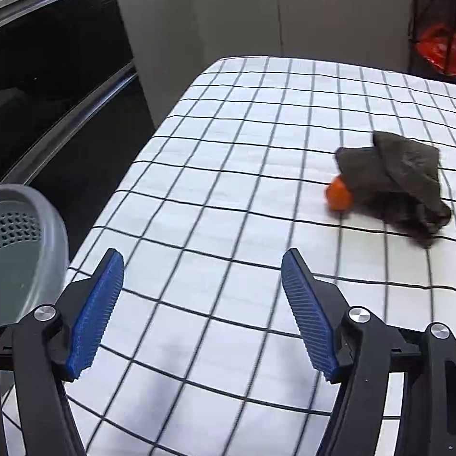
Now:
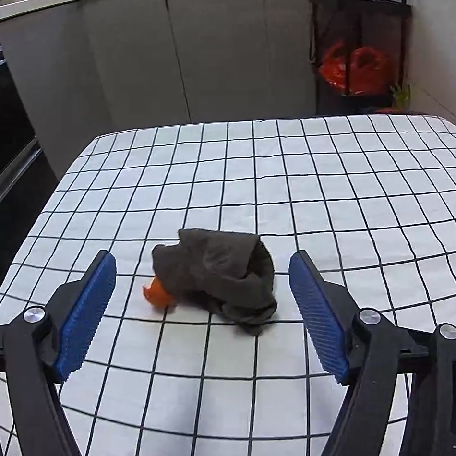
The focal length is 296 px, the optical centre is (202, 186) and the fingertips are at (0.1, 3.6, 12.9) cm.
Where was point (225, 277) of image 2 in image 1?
[424, 176]
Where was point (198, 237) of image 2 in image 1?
[392, 140]
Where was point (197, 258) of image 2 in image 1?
[392, 159]
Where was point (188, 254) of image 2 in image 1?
[378, 157]
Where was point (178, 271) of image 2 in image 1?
[364, 174]
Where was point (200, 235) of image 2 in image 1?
[394, 138]
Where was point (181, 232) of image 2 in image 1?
[376, 134]
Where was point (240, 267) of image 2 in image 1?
[433, 169]
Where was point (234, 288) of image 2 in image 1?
[430, 188]
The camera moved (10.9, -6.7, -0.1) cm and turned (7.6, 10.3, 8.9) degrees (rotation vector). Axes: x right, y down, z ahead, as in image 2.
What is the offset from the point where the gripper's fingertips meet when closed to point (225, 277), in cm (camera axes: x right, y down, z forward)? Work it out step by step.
In image 1: (424, 176)
Lens distortion: too large to triangulate
Depth ≈ 19.4 cm
Right of the camera ≈ 1.5 cm
Down from the camera ≈ 6.2 cm
Offset = (right, down, depth) − fingertips = (1.5, 6.2, 19.4) − (0.1, 3.6, 12.9) = (1.4, 2.6, 6.5) cm
Would the fingertips close on that exact spot? no
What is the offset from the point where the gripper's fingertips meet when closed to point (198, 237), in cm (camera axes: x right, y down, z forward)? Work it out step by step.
In image 1: (392, 140)
Lens distortion: too large to triangulate
Depth ≈ 21.9 cm
Right of the camera = (x − centre x) × depth ÷ focal length = (198 − 202) × 21.9 ÷ 296 = -0.3 cm
Down from the camera = (y − centre y) × depth ÷ focal length = (237 − 186) × 21.9 ÷ 296 = 3.8 cm
Offset = (right, down, depth) − fingertips = (-0.3, 3.8, 21.9) − (0.1, 3.6, 12.9) = (-0.4, 0.2, 9.0) cm
Would the fingertips close on that exact spot? no
